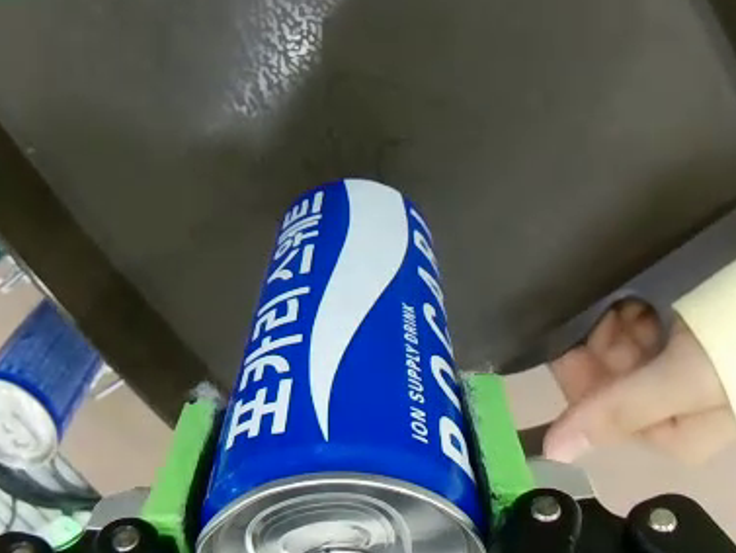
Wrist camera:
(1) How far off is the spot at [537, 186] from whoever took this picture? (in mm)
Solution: Around 278 millimeters.
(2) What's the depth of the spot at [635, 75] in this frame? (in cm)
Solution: Around 25.8 centimeters.
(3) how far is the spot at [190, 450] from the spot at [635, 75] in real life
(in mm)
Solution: Around 222 millimeters.
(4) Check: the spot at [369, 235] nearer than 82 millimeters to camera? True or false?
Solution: False.
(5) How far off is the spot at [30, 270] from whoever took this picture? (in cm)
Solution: Around 25.2 centimeters.
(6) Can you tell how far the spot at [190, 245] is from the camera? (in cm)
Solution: Around 28.3 centimeters.
